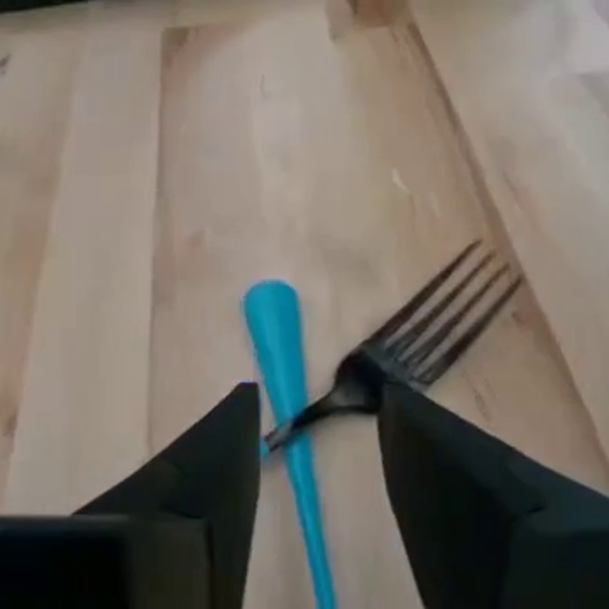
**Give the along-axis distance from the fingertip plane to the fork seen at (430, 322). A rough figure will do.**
3 in.

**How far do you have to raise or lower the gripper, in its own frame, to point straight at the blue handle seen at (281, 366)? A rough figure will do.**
Down 1 in.

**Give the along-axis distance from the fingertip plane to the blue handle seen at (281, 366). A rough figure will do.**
3 in.

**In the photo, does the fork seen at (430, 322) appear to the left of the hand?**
No.

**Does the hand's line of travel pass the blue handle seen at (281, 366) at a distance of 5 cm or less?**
Yes.

